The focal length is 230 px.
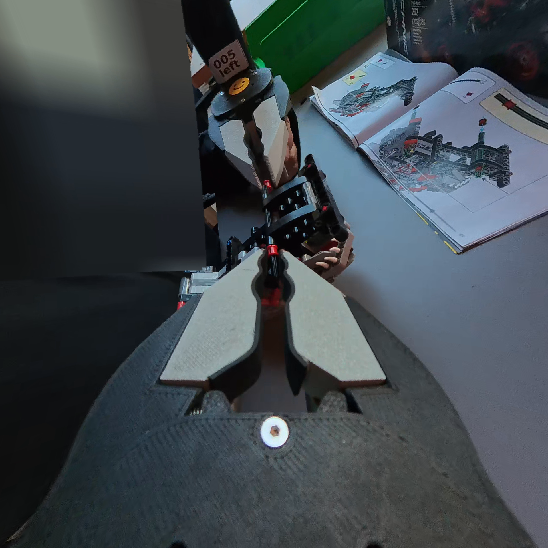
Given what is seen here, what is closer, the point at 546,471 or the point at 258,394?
the point at 546,471

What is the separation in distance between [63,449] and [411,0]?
1.830 feet

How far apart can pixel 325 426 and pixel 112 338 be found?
19.2 centimetres

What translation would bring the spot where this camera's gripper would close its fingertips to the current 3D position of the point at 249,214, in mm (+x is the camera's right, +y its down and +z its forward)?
(-39, -79, 207)

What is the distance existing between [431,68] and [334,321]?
370 millimetres

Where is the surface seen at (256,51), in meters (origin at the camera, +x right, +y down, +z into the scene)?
(-0.044, -0.543, 0.561)

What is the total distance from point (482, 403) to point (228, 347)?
164mm

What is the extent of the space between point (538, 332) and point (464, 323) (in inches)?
1.38

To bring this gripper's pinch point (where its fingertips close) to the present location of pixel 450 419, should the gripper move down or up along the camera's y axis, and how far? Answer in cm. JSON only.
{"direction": "down", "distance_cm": 5.0}

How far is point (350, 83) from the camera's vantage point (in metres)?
0.375

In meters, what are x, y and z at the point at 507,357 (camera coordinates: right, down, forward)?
(0.145, 0.052, 0.142)

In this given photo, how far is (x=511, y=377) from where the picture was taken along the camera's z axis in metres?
0.138

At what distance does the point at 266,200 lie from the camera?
0.562 feet

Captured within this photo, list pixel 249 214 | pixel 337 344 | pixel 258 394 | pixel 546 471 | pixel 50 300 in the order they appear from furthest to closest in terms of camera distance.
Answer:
pixel 249 214
pixel 258 394
pixel 50 300
pixel 546 471
pixel 337 344

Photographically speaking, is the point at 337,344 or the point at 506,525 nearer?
the point at 506,525

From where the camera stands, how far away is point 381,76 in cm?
34.2

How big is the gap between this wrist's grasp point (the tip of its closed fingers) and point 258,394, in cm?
14.0

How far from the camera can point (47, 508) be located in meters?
0.042

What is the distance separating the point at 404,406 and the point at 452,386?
0.129 m

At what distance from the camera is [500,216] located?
18.0cm

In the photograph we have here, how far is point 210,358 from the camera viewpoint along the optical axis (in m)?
0.070

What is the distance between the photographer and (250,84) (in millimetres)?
243

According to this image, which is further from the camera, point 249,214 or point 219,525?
point 249,214

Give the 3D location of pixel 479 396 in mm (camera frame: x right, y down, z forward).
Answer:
(126, 75, 141)

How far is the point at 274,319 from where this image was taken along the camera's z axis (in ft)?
0.800

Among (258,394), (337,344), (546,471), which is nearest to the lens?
(337,344)

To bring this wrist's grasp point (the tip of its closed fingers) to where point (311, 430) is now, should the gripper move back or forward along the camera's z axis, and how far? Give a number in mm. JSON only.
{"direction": "back", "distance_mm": 103}
